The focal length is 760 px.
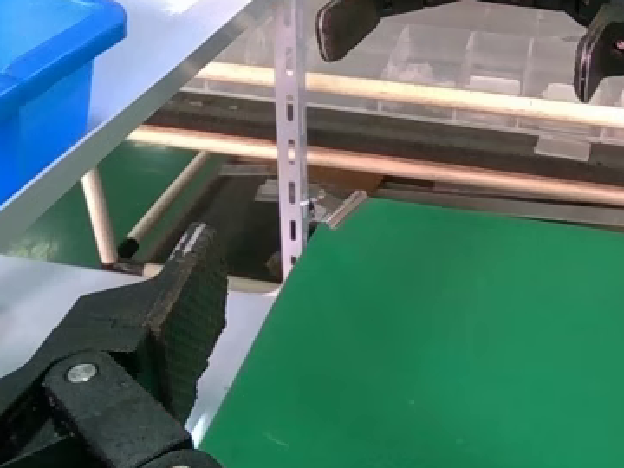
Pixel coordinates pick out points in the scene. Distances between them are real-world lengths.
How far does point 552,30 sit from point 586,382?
2.481 ft

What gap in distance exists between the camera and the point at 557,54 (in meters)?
1.124

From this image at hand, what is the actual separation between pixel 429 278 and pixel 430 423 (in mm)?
180

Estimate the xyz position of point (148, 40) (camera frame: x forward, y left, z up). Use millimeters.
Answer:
(480, 98, 119)

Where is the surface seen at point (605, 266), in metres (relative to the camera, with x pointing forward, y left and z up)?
(0.745, -0.303, -0.034)

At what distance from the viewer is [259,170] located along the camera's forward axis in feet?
5.873

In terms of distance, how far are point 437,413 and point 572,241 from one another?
0.280 meters

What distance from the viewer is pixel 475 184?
3.327ft

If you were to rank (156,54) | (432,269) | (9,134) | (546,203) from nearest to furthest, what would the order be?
1. (9,134)
2. (156,54)
3. (432,269)
4. (546,203)

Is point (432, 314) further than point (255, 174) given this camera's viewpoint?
No

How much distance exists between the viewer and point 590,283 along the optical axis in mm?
727

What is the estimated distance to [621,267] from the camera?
0.740 meters

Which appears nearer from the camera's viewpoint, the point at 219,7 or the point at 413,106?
the point at 219,7

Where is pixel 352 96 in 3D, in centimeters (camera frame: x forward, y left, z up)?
(109.2, -6.2, 20.0)

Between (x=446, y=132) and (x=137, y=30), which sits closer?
(x=137, y=30)

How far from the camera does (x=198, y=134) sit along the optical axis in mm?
1100

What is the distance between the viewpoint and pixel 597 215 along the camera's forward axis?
39.33 inches

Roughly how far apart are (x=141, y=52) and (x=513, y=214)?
0.686 m

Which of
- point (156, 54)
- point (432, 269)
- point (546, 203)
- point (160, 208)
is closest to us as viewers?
point (156, 54)

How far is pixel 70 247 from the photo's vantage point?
5.774 ft

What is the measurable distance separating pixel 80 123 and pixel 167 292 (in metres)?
0.272

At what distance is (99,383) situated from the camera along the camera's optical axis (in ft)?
0.366

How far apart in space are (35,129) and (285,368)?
14.34 inches
